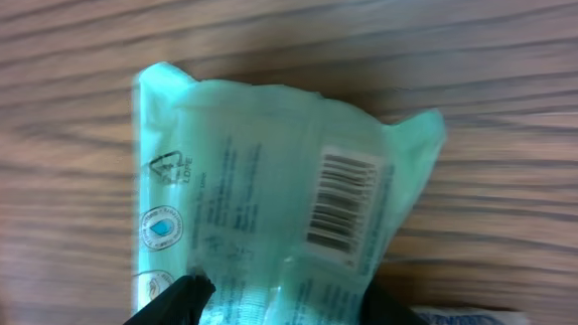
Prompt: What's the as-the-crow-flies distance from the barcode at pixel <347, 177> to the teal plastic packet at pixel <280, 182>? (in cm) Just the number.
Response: 1.7

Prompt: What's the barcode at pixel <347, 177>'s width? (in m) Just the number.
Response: 0.014

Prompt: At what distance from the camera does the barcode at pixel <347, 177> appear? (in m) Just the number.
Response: 0.081

